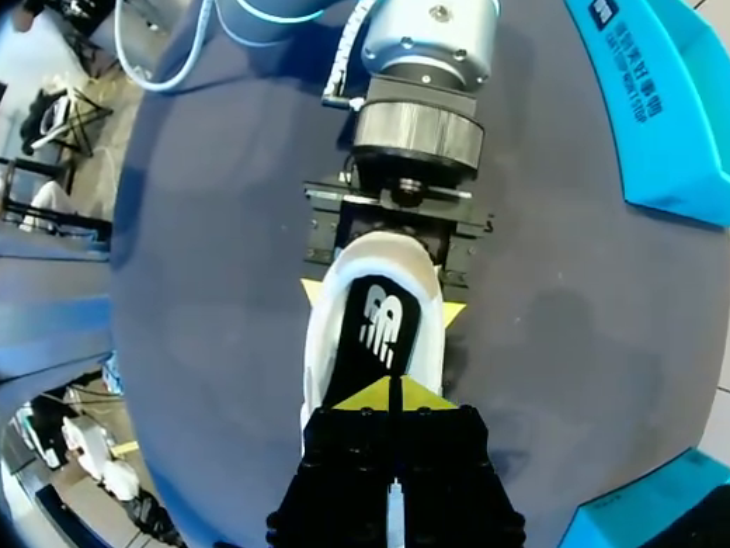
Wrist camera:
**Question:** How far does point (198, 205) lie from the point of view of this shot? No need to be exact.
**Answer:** It's 28 centimetres away.

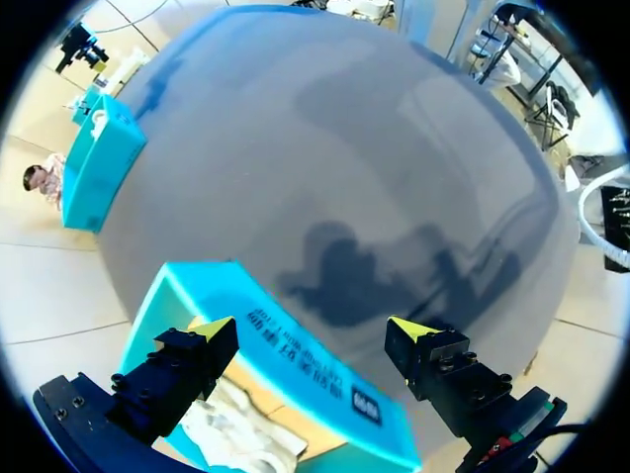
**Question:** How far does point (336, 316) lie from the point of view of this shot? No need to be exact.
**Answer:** It's 27 centimetres away.

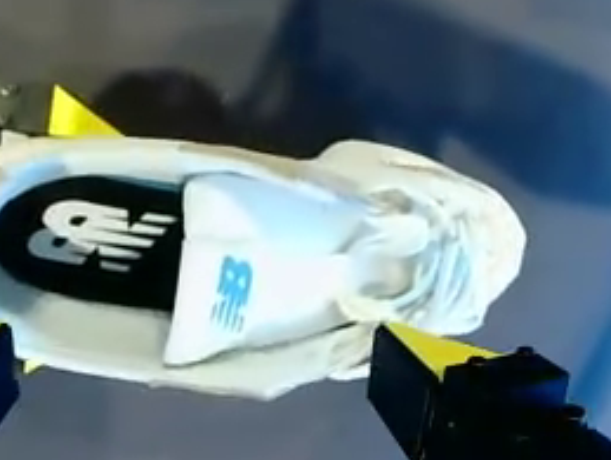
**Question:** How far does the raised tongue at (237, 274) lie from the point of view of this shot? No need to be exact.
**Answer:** It's 15 centimetres away.

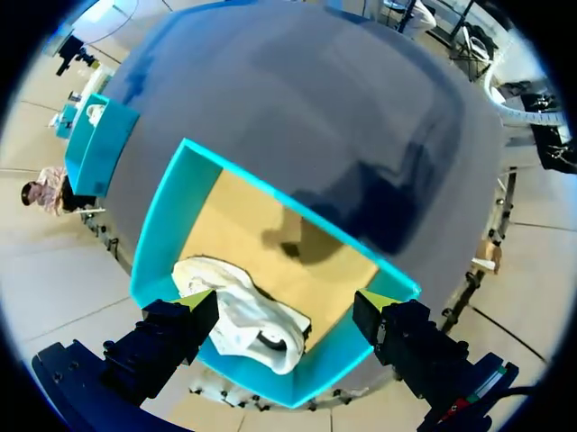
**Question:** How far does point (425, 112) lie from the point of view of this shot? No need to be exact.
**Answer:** It's 29 centimetres away.

